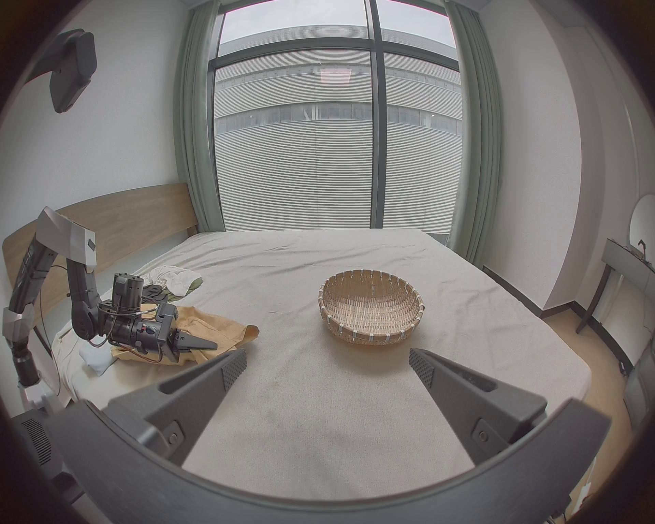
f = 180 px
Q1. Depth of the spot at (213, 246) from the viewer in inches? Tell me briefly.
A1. That's 41.3 in.

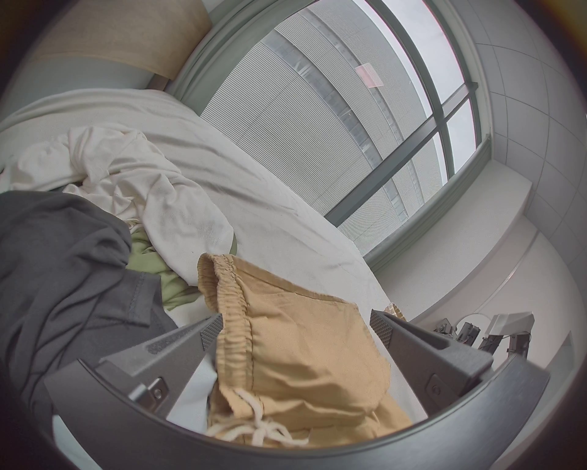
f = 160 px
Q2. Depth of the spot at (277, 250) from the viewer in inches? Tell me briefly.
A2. That's 14.4 in.

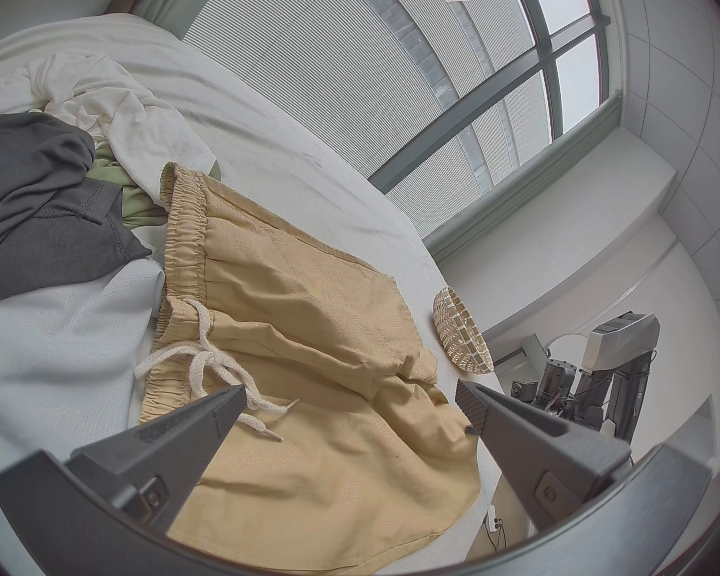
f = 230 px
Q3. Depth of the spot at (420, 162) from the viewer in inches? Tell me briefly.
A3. That's 50.1 in.

